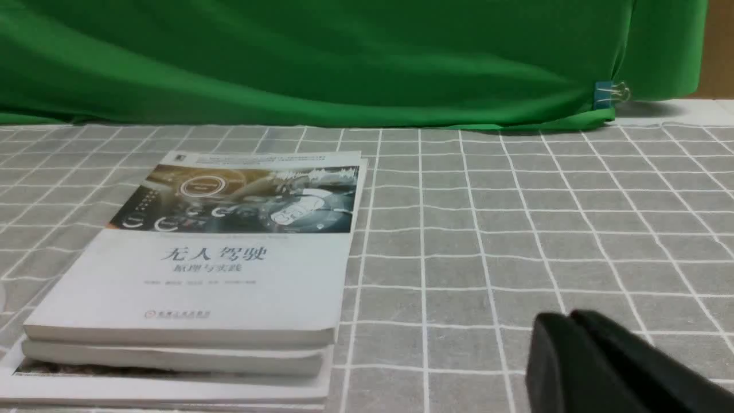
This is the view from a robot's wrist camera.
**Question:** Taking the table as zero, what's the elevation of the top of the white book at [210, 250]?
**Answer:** It reaches 3.8 cm.

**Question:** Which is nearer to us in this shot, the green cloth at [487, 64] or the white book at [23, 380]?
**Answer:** Pretty sure it's the white book.

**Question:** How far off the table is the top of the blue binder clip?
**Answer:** It reaches 4.3 cm.

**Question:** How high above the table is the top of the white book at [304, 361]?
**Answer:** Its top is 2.2 cm up.

